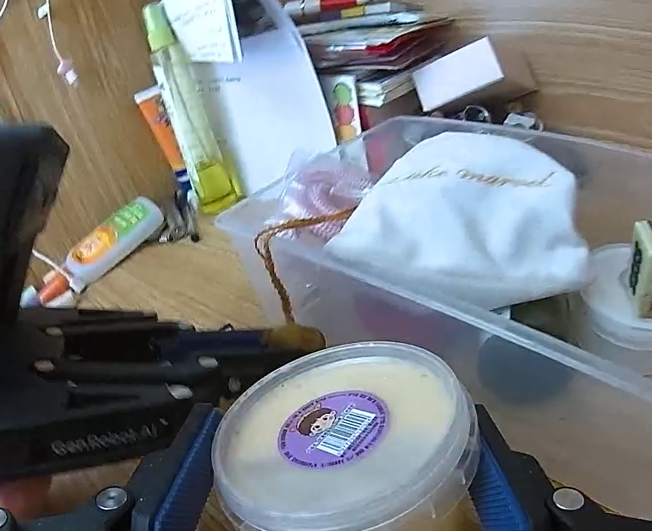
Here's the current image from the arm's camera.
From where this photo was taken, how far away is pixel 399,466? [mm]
86 mm from the camera.

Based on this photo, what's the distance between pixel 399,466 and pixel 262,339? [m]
approx 0.097 m

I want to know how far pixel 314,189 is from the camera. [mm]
Approximately 234 mm.

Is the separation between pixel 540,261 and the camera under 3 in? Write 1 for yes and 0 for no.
0

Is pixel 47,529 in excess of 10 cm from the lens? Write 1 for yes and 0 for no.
0

